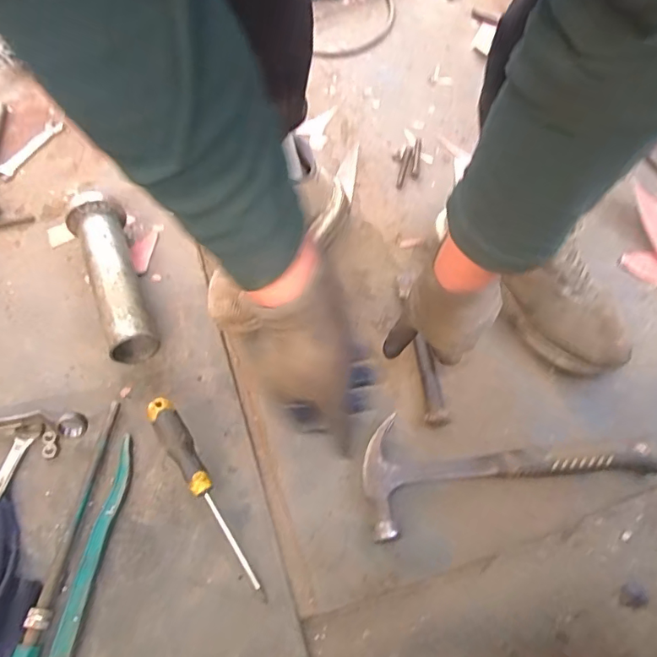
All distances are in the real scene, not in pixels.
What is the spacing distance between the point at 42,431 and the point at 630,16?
65.9cm

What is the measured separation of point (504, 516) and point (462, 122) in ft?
2.108

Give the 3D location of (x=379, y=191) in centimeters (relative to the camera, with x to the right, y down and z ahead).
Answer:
(8.1, -21.9, 77.6)

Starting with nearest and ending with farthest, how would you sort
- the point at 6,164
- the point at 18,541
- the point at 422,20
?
1. the point at 18,541
2. the point at 6,164
3. the point at 422,20

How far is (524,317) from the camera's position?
60.1 cm

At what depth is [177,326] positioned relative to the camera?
0.658 m

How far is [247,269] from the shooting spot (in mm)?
321

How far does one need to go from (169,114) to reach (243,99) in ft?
0.157

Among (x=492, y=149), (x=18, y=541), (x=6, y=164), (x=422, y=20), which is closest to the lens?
(x=492, y=149)

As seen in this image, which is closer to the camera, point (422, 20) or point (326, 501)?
point (326, 501)

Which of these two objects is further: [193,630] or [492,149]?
[193,630]

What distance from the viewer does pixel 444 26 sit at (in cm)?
101.7

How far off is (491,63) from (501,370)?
341 mm

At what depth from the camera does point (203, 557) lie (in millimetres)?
511

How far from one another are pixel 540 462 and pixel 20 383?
0.633m

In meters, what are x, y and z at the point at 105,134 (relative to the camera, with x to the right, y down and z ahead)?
(-0.114, -0.099, 0.249)

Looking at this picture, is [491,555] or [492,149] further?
[491,555]

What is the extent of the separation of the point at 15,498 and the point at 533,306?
635mm

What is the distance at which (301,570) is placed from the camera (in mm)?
504

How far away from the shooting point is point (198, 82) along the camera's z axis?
0.242 m

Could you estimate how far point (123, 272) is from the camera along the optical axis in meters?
0.638

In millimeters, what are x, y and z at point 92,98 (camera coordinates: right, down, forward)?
(-113, -110, 233)

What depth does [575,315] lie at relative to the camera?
570mm
